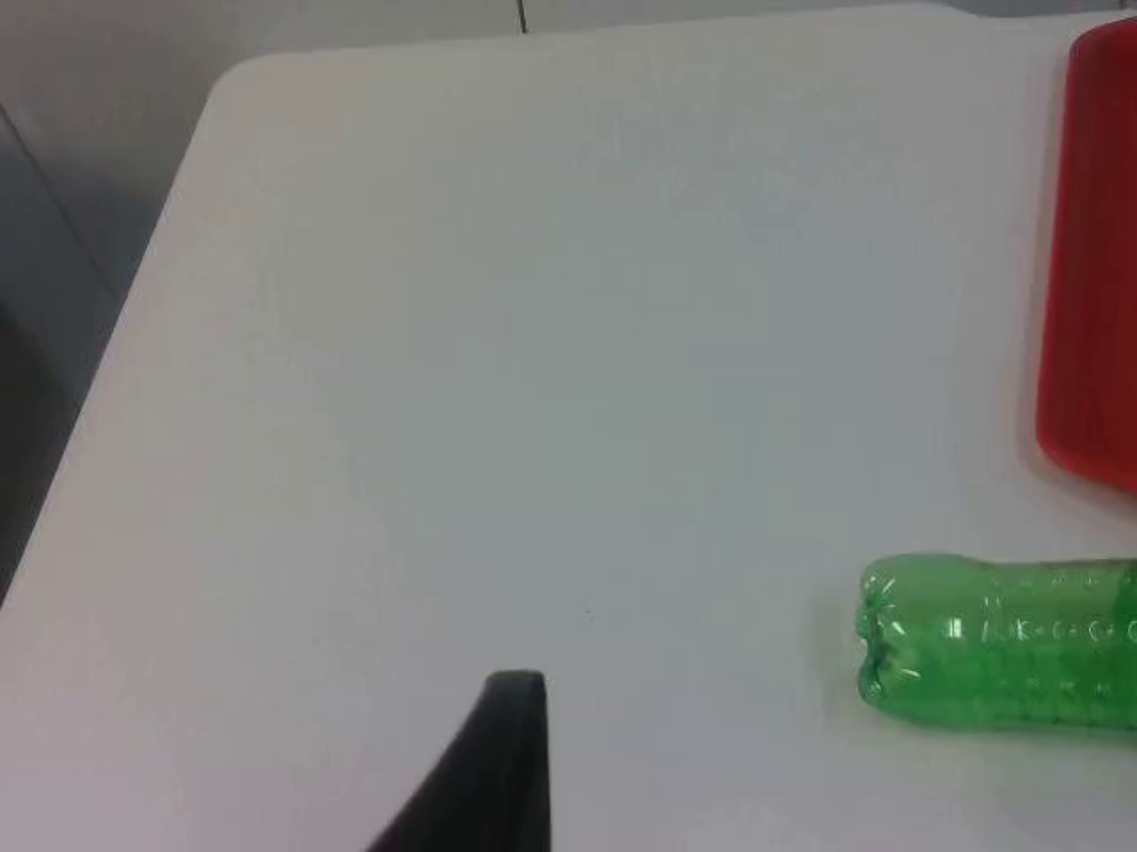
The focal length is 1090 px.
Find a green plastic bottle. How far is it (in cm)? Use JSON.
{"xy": [977, 643], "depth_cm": 38.7}
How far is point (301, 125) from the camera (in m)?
0.697
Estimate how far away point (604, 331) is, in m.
0.553
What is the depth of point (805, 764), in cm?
40.1
